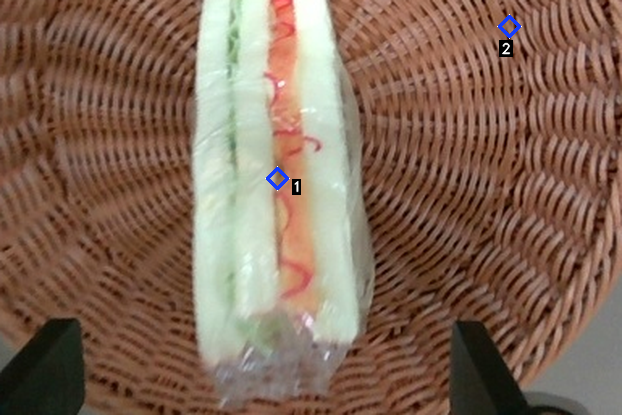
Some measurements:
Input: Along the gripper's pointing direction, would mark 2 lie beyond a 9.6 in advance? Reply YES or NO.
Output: NO
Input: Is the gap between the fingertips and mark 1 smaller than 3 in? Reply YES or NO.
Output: YES
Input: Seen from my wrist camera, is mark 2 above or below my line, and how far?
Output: up: 3.1 in
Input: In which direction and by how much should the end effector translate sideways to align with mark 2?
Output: right: 3.7 in
